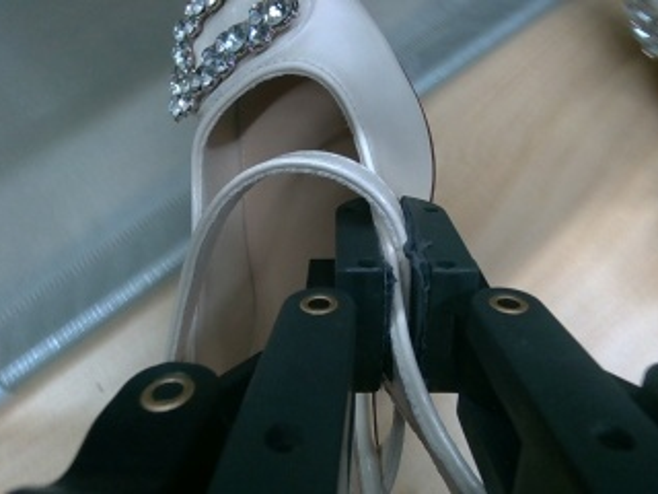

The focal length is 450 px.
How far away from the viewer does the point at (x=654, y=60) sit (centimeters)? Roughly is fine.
Around 21 cm.
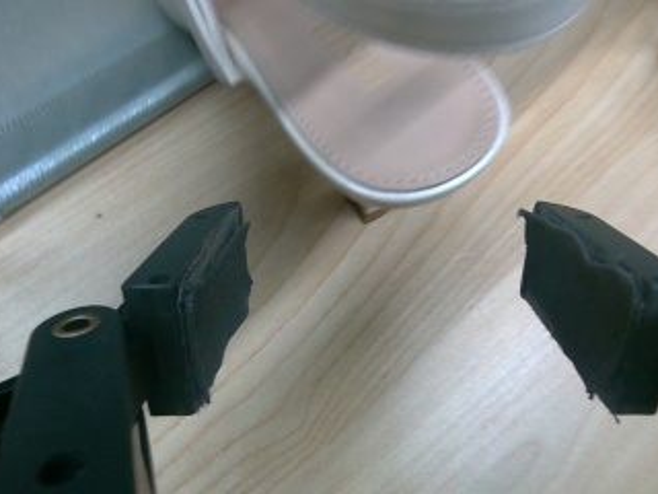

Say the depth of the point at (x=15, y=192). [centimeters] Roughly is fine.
Around 16 cm.
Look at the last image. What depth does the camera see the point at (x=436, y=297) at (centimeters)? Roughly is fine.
Around 16 cm.
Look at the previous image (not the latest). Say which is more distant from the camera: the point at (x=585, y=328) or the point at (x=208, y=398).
The point at (x=585, y=328).
